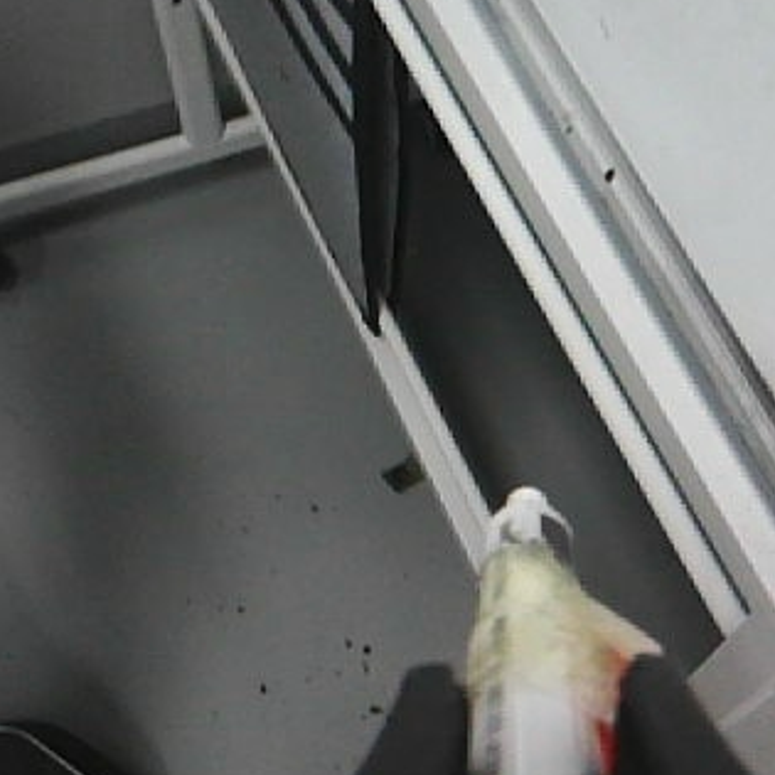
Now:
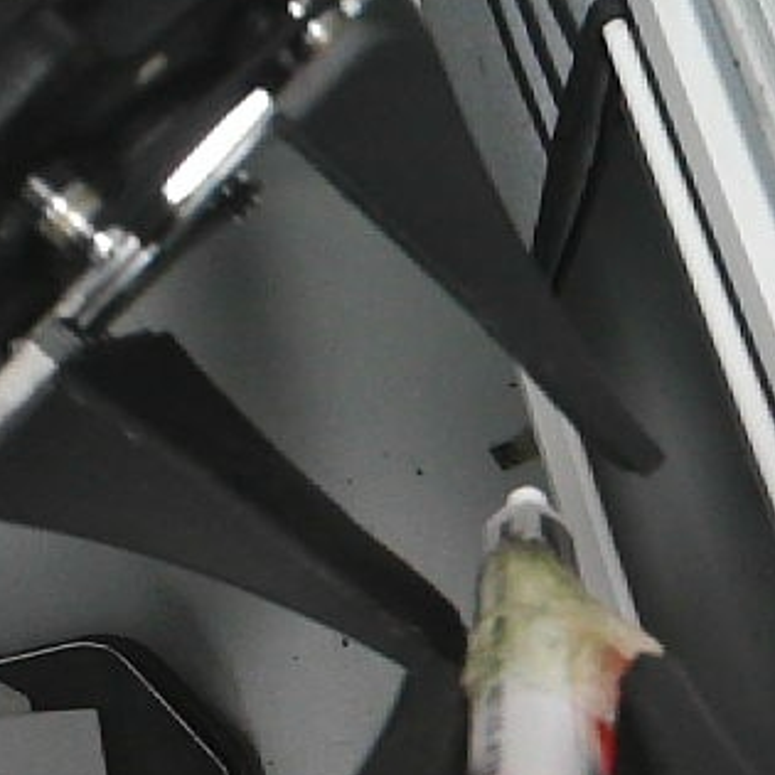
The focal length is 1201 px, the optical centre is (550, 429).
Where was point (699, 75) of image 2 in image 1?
[452, 5]
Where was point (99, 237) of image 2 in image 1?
moved
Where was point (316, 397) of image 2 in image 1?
[199, 452]
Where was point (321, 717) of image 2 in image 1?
[250, 766]
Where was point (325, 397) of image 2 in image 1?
[209, 450]
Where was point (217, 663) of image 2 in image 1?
[135, 731]
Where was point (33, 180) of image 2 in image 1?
out of view
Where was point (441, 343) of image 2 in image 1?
[318, 378]
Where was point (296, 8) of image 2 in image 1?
out of view
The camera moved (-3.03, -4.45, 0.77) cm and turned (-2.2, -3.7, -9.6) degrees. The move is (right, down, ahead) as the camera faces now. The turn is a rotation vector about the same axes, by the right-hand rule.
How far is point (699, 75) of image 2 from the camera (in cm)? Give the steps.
In image 1: (452, 5)
Lens distortion: small
Without the rotation = (452, 5) rotated by (2.2, 3.7, 9.6) degrees = (605, -51)
Parallax in y = -51 - 75 = -126 px
Pixels from centre = -51 - 429 = -480 px
Depth = (focal length * move down - pixels from centre * move ahead) / parallax = (1201 * (-4.45) - (-480) * 0.77) / (-126) = (-5344.45 - (-369.6)) / (-126) = -4974.85 / (-126) = 39.5 cm
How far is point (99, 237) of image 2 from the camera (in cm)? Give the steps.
In image 1: it moved, so can't triangulate
Estimated depth: about 15.4 cm
